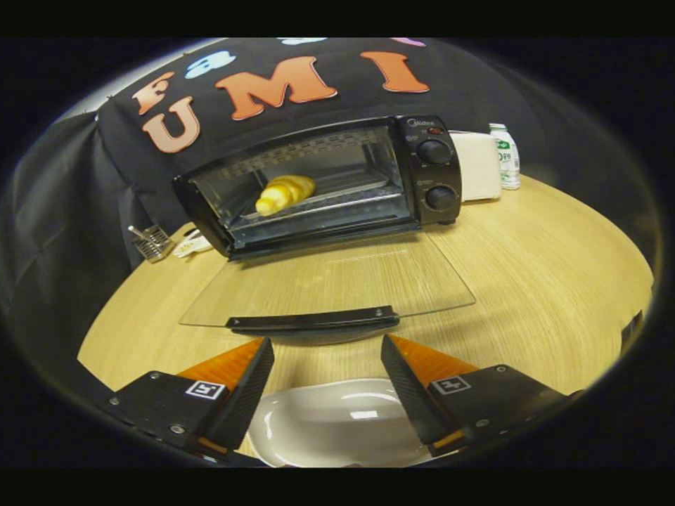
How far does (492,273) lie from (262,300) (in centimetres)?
27.7

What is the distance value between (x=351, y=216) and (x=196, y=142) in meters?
0.789

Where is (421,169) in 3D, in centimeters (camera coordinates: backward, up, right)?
(-24.8, 11.7, 10.2)

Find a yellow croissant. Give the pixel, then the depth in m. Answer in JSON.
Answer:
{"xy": [284, 193], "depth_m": 0.297}

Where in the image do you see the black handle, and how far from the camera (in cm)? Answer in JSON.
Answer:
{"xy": [313, 321], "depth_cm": 18.0}

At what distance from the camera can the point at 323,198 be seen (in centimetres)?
33.8

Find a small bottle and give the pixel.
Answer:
(505, 155)

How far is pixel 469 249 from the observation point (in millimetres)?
259

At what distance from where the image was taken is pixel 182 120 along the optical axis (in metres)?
0.585

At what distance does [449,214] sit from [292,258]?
0.782 feet

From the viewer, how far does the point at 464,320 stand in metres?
0.177

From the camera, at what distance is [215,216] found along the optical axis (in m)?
0.322

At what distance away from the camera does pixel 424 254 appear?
27.5 centimetres

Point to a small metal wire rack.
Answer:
(151, 242)

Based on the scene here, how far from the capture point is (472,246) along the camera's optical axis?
26.1 centimetres

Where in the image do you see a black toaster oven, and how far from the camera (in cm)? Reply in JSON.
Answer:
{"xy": [428, 176], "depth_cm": 25.3}

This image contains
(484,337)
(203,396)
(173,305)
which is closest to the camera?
(203,396)

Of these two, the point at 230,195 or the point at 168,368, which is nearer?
the point at 168,368

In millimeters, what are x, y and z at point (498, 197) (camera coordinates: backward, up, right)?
(-339, 122, 299)

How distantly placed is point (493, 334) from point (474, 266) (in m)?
0.102

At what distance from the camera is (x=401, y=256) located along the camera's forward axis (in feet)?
0.923

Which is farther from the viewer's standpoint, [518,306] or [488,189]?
[488,189]

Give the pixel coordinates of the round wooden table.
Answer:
(537,282)
